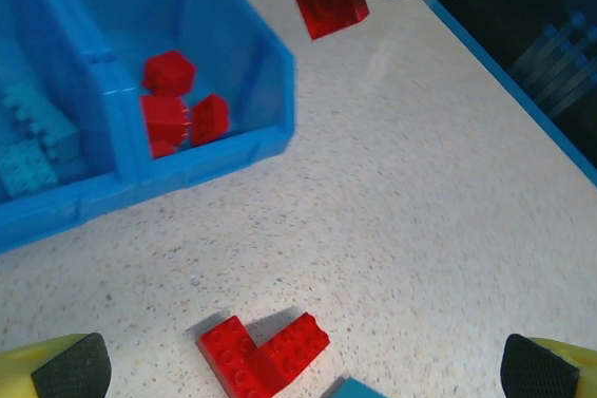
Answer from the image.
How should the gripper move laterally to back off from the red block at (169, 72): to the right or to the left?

right

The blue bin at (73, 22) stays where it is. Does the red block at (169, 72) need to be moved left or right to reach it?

left

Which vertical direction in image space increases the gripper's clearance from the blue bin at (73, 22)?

down

